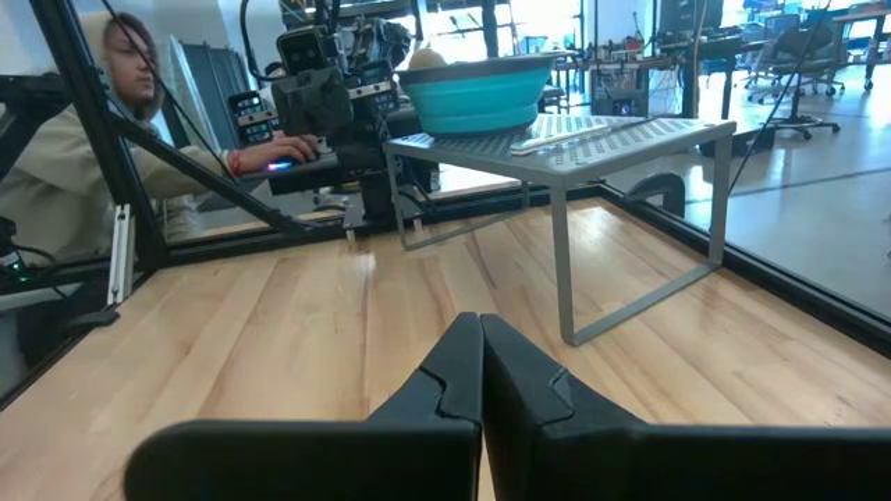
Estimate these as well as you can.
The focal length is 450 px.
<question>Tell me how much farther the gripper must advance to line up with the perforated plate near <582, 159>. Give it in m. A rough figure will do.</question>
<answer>About 0.27 metres along the axis.</answer>
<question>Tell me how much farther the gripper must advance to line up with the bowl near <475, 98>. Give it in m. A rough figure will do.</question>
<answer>About 0.40 metres along the axis.</answer>
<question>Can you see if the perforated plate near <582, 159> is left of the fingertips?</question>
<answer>No</answer>
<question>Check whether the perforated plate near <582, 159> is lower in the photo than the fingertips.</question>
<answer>No.</answer>
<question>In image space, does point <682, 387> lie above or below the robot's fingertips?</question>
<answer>In the 2D image, point <682, 387> is below the robot's fingertips.</answer>
